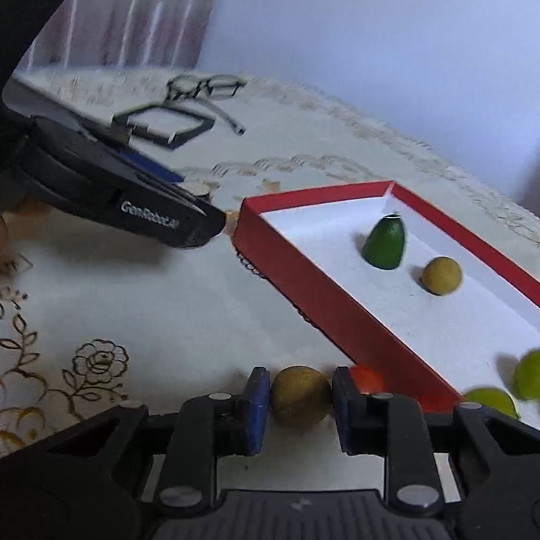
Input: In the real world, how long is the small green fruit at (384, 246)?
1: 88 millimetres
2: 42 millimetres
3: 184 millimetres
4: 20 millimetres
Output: 2
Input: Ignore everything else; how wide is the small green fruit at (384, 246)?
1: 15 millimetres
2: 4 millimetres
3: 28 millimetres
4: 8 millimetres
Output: 3
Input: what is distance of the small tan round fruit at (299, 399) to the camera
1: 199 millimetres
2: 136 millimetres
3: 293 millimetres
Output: 2
